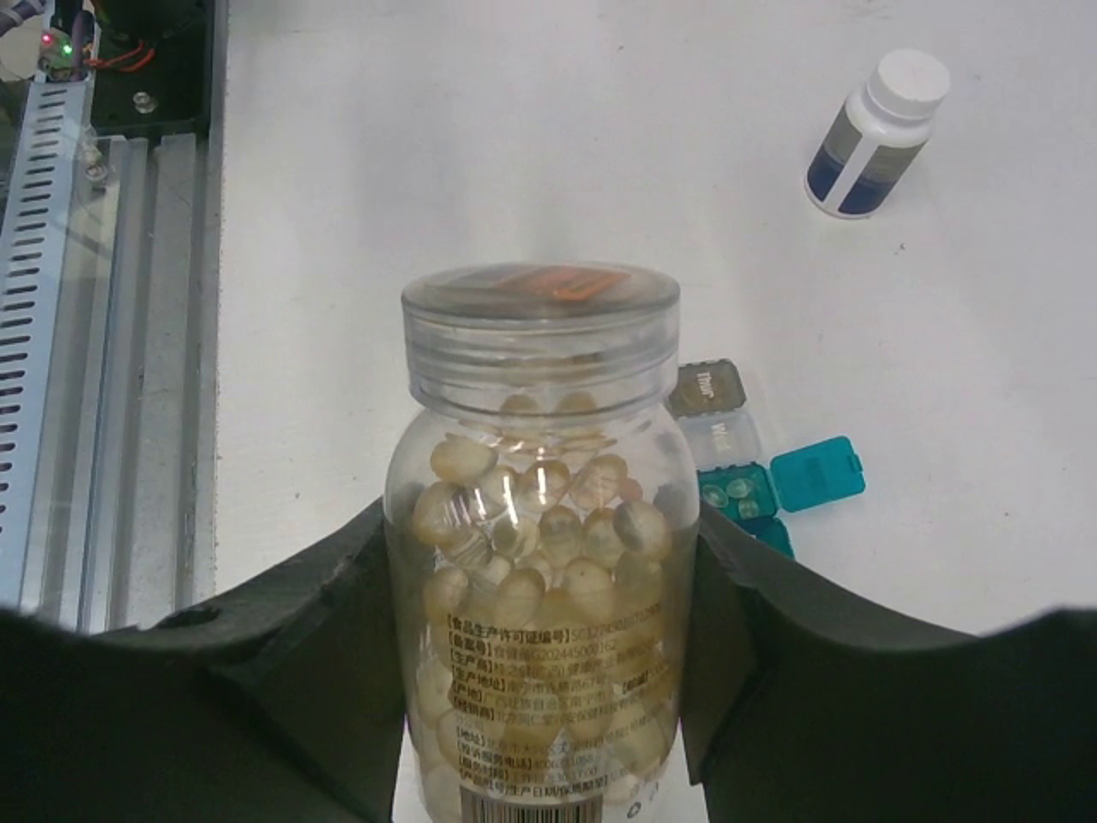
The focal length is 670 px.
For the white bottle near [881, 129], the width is 5cm.
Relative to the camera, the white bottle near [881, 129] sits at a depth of 36cm.
